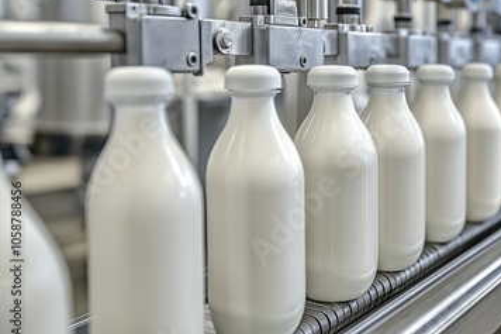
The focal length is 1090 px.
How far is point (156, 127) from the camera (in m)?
0.703
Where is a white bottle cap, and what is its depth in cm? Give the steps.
Pixel: (138, 83)
Edge pixels: (106, 83), (172, 83)
Size in pixels = 172 - 106 = 66 px
Actual size ≈ 4.2 cm
Depth = focal length · actual size / size in pixels = 1090 · 4.2 / 66 = 69.4 cm
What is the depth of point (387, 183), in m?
0.963
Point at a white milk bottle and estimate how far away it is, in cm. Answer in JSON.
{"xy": [256, 217], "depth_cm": 77.9}
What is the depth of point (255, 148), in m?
0.772
